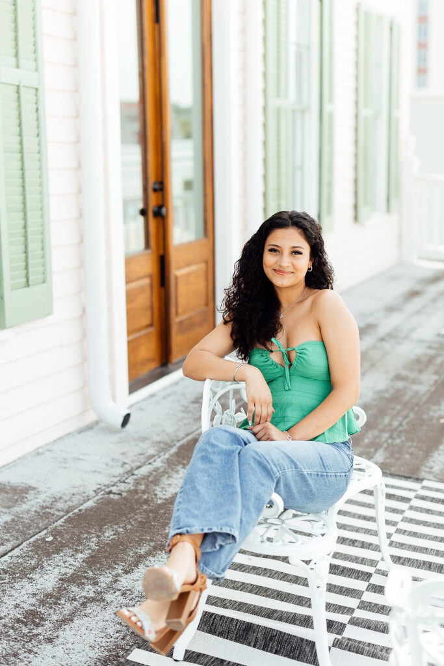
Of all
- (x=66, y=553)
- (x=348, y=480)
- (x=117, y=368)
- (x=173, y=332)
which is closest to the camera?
(x=348, y=480)

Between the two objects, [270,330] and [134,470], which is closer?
[270,330]

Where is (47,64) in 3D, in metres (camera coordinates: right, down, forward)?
(-0.76, -1.16, 3.42)

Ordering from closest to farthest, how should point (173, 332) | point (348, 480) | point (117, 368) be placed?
point (348, 480), point (117, 368), point (173, 332)

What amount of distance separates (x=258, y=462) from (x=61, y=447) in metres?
1.84

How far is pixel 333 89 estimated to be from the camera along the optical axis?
6.84 metres

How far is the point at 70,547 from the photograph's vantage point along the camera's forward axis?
268cm

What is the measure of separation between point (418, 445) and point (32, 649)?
6.90 ft

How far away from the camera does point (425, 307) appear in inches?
266

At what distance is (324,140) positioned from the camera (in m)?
6.66

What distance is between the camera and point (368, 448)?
3.61 m

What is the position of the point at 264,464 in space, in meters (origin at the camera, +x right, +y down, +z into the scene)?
(0.11, 0.33, 1.97)

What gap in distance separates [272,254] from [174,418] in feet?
6.10

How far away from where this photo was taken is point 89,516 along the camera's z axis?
2908mm

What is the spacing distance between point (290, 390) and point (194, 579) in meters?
0.68

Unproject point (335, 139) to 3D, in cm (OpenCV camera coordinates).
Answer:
(103, -175, 715)

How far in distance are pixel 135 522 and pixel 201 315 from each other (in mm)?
2478

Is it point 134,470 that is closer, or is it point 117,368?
point 134,470

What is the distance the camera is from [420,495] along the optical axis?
122 inches

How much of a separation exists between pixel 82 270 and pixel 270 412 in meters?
1.81

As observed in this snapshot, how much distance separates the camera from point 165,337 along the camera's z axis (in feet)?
15.7

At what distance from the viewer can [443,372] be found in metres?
4.88
